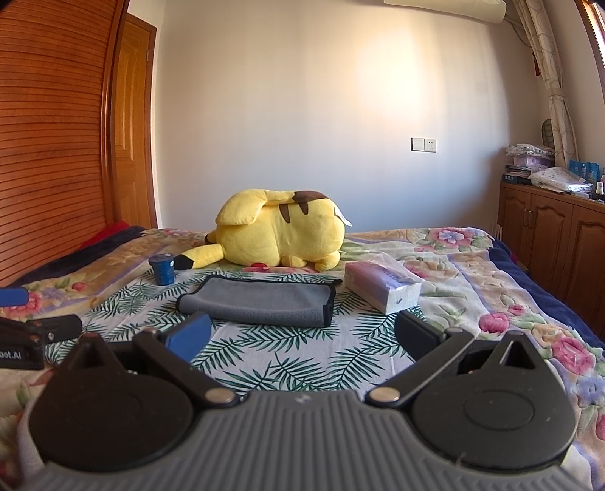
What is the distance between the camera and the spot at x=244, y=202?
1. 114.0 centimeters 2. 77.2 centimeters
2. 77.2 centimeters
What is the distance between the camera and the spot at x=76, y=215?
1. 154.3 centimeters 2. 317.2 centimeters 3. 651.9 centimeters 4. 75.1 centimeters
4. 75.1 centimeters
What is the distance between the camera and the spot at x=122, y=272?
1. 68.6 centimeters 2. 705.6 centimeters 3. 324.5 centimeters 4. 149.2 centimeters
1. 68.6 centimeters
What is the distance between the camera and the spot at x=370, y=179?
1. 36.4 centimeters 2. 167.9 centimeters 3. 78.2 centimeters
2. 167.9 centimeters
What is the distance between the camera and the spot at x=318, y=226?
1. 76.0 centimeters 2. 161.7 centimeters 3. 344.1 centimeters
1. 76.0 centimeters
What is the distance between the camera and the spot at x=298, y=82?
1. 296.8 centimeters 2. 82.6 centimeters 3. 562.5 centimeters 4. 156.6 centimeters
4. 156.6 centimeters
